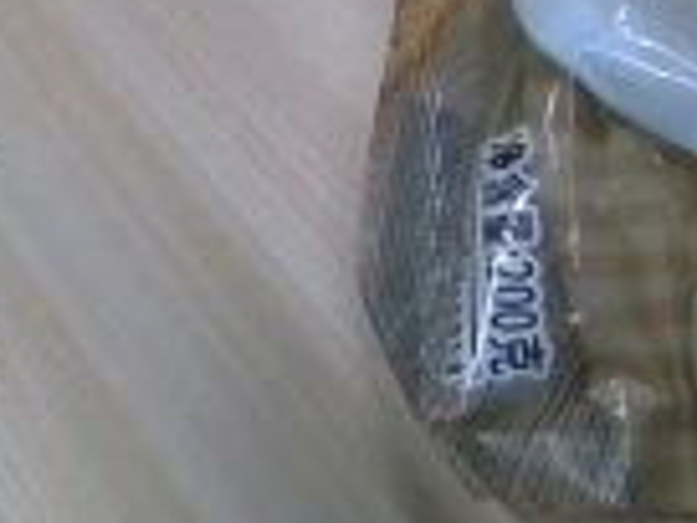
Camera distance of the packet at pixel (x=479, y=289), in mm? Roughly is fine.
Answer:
147 mm.
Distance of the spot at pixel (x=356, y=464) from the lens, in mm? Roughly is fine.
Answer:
160 mm.
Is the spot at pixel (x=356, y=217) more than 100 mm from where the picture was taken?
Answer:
Yes.
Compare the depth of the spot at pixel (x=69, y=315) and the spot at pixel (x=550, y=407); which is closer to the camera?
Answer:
The spot at pixel (x=550, y=407).
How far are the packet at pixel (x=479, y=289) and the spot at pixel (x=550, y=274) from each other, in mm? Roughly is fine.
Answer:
9 mm.
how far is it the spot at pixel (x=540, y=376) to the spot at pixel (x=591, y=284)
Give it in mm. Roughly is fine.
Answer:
14 mm.
